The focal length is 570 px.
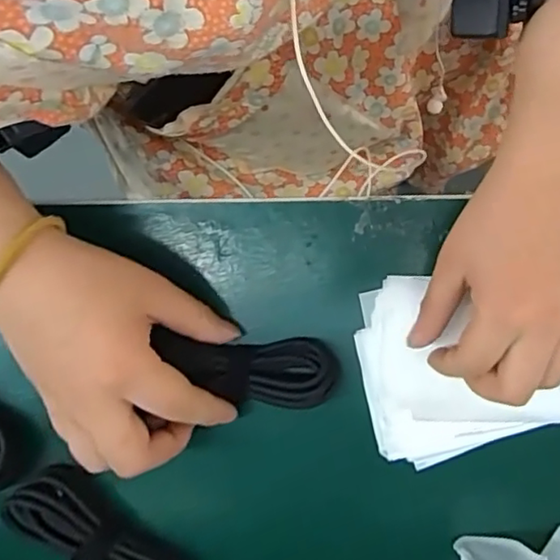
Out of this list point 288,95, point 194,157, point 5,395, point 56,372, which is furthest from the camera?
point 194,157

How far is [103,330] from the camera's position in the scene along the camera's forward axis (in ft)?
1.011

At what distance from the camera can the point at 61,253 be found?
30.8cm

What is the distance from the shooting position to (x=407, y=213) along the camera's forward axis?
1.070 feet

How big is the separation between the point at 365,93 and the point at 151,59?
0.172 meters

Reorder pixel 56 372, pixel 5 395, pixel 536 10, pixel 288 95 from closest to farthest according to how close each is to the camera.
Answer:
pixel 536 10 → pixel 56 372 → pixel 288 95 → pixel 5 395

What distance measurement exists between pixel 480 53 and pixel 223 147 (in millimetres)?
205

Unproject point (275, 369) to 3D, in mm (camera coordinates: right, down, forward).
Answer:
(2, 44, 332)

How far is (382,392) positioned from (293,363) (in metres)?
0.051

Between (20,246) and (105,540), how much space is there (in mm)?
162

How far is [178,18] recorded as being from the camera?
0.692 feet

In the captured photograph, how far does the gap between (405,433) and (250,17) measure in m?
0.226

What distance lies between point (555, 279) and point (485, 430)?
0.317ft

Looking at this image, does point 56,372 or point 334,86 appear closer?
point 56,372

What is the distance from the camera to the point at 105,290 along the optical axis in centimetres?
31.3

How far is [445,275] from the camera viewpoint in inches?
11.48

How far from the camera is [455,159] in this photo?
0.467 m

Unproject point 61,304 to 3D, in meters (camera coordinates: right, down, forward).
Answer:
(-0.099, 0.007, 0.303)

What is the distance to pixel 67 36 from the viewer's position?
0.220 metres

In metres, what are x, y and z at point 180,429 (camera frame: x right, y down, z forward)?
(-0.047, 0.073, 0.340)

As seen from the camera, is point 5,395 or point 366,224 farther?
point 5,395

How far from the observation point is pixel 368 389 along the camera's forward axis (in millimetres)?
335

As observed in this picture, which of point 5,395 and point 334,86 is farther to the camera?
point 5,395
